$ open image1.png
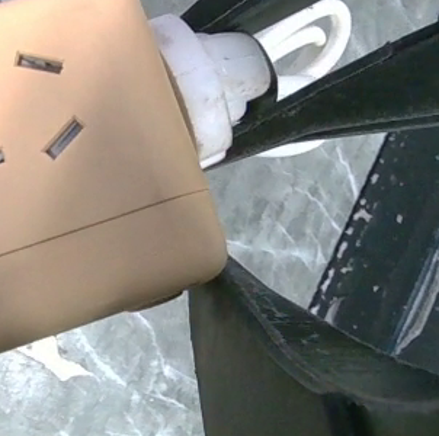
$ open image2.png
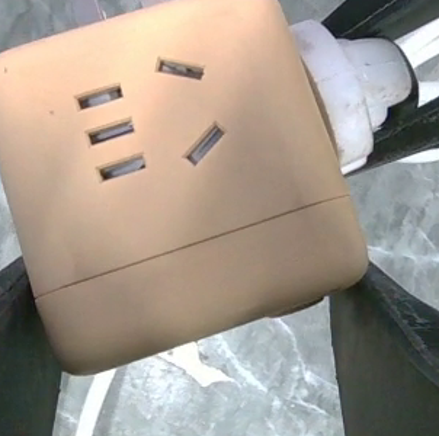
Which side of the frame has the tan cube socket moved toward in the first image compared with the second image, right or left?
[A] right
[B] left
B
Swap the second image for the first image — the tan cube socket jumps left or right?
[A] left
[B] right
A
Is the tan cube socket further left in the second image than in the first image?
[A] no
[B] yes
A
